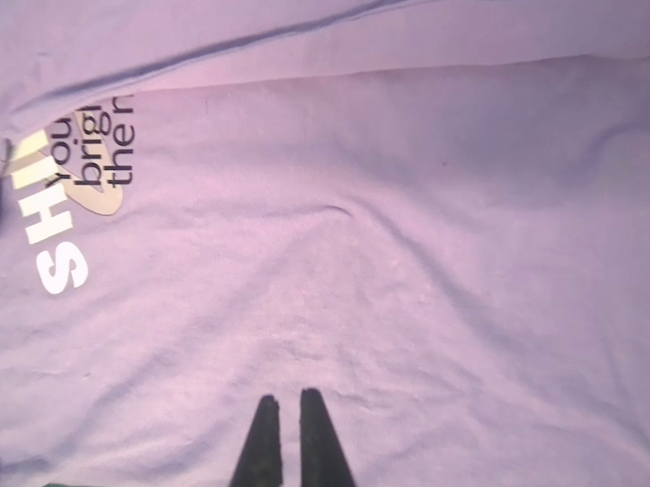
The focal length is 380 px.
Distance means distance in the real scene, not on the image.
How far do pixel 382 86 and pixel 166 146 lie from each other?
0.120m

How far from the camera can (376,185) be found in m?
0.197

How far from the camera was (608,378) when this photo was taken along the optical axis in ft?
0.658

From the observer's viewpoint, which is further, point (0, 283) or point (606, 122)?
point (0, 283)

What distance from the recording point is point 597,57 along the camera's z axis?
18.3cm

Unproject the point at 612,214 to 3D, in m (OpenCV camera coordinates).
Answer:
(0.131, -0.014, 0.192)

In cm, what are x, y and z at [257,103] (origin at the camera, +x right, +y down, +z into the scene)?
(-3.6, -7.1, 19.5)

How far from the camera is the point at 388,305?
203 millimetres

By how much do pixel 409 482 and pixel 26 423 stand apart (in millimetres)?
230

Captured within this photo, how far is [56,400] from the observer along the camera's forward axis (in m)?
0.226

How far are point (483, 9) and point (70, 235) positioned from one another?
0.251 meters

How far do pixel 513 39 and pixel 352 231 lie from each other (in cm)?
11.5

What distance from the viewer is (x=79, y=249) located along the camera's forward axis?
212 mm

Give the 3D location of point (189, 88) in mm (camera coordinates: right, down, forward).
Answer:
(-75, -81, 196)

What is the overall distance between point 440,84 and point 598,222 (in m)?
0.094

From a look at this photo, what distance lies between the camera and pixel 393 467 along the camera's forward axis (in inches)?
8.39

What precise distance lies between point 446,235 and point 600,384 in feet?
0.309

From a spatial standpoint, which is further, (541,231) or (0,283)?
(0,283)

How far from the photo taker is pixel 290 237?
0.664 feet

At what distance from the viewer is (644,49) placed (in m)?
0.181
